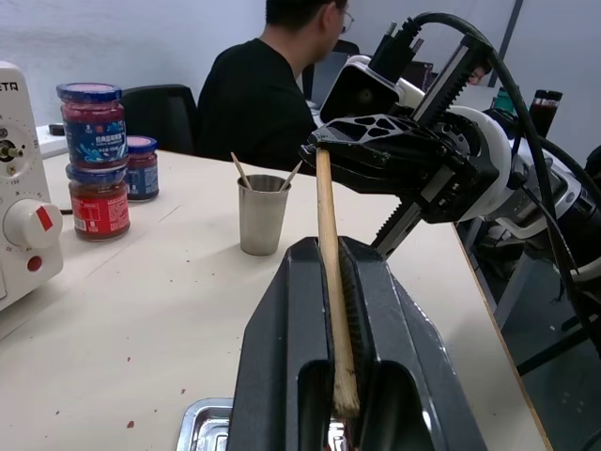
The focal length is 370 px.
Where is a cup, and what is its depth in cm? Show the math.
Position in the image: (261, 202)
Opposite edges: (264, 175), (264, 255)
Apparent size = 255 − 175 = 80 px
Real size ≈ 9.8 cm
Distance = focal length × real size ÷ apparent size = 370 × 9.8 ÷ 80 = 45.3 cm
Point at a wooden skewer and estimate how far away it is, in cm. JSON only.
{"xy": [345, 382], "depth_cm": 6.6}
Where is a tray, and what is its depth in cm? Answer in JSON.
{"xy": [203, 432], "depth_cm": 23.6}
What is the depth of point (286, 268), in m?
0.077
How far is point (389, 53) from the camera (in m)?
0.220
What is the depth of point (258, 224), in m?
0.431
